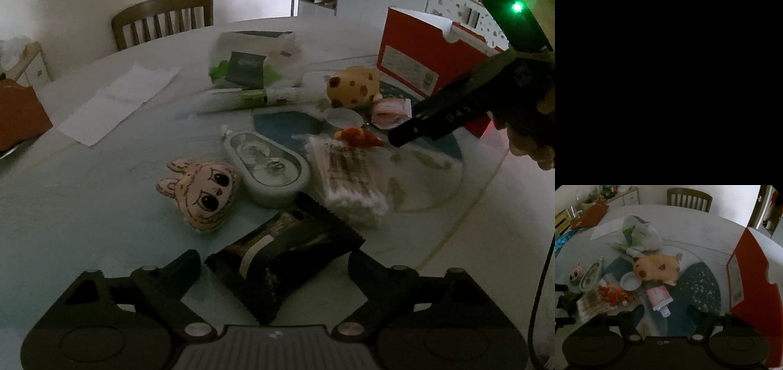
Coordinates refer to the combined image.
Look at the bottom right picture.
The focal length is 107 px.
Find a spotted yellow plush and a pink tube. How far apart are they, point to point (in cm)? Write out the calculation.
Spotted yellow plush: pixel (656, 269), depth ≈ 15.7 cm
Pink tube: pixel (659, 297), depth ≈ 14.6 cm
Offset in the image plane ≈ 4.1 cm
Depth offset = 15.7 - 14.6 = 1.1 cm
Straight-line distance = sqrt(offset in the image plane^2 + depth offset^2) = sqrt(4.1^2 + 1.1^2) = 4.2 cm
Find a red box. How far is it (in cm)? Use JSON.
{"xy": [754, 287], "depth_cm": 10.4}
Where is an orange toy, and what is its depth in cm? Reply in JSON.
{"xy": [615, 294], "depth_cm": 15.0}
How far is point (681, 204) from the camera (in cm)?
88.3
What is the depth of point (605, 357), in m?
0.04
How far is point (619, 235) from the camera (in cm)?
27.5
